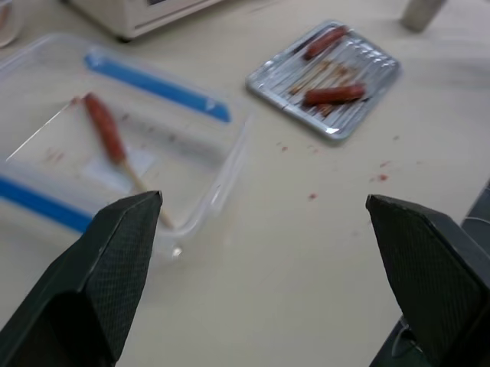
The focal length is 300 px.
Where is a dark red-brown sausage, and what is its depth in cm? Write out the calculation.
Location: (104, 124)
Endpoints: (97, 131), (115, 123)
Size in the image = sqrt((115 - 97)**2 + (131 - 123)**2) = 20 px
True size ~ 1.8 cm
Depth = focal length * true size / size in the image = 300 * 1.8 / 20 = 27.0 cm
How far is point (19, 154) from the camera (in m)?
0.265
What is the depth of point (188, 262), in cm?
22.8
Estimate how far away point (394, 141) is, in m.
0.322
